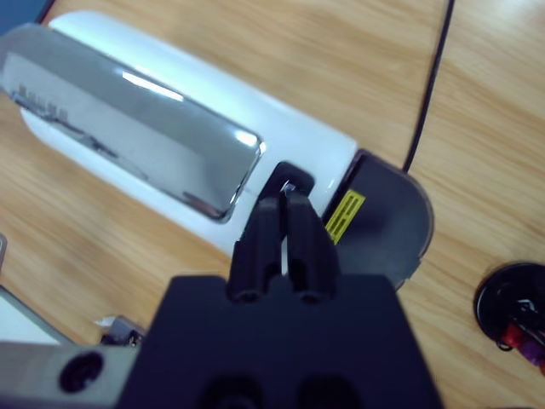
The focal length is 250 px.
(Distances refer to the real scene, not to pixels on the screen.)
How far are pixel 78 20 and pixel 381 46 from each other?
30.3 cm

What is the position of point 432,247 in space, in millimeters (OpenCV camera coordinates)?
(195, 40, 323)

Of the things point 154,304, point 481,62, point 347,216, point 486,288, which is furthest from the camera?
point 154,304

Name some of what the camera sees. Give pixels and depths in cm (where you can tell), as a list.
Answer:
- black cable (431,77)
- black button (293,180): 12.0 cm

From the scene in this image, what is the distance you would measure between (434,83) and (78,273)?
0.596m

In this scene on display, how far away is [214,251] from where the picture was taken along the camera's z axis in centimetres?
37.6

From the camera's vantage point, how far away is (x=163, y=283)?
0.399m

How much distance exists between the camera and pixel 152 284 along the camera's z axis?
402 millimetres

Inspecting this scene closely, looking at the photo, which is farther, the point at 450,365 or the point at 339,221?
the point at 450,365

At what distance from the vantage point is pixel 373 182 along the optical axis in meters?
0.164

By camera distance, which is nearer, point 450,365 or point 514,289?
point 514,289

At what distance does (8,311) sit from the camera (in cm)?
46.9

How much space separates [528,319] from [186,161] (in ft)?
1.332

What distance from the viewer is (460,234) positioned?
0.315 metres

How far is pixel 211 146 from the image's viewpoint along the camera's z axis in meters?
0.120

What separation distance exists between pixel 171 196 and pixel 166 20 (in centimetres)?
34.6

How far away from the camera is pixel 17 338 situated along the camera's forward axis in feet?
1.558

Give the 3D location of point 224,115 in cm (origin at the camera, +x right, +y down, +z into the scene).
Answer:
(-2.8, -5.0, 12.6)
